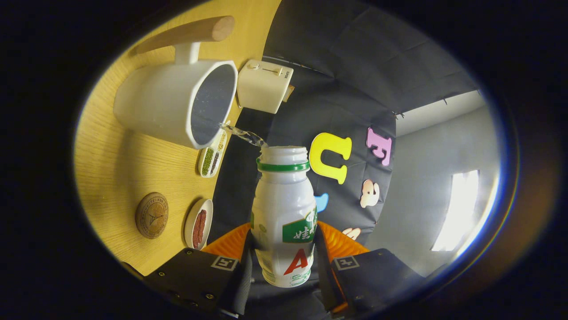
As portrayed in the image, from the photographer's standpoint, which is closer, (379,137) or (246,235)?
(246,235)

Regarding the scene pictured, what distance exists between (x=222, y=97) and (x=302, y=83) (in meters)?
1.02

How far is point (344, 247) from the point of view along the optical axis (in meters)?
0.09

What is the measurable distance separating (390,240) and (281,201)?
2.13 metres

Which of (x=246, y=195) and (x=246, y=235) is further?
(x=246, y=195)

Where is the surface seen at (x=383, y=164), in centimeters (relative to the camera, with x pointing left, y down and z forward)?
(-85.5, -1.0, 109.4)

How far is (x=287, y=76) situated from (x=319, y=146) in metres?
0.58

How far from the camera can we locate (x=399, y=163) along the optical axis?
1.92 meters

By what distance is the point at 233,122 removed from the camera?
0.53m

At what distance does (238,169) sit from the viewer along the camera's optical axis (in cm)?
72.4

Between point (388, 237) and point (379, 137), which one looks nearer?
point (379, 137)

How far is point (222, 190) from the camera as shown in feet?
2.27

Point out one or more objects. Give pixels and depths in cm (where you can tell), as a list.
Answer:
- white toaster (262, 86): 36.9 cm
- round wooden coaster (151, 215)
- wooden handle (186, 34)
- white cup (177, 104): 4.9 cm
- wooden table (129, 178)
- white plastic bottle (284, 209): 9.6 cm

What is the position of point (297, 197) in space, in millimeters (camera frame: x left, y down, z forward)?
(-7, 25, 99)

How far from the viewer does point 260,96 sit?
1.377 feet

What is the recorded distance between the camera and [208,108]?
0.331ft

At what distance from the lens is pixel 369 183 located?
1.01 meters

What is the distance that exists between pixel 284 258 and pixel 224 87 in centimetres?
17.5
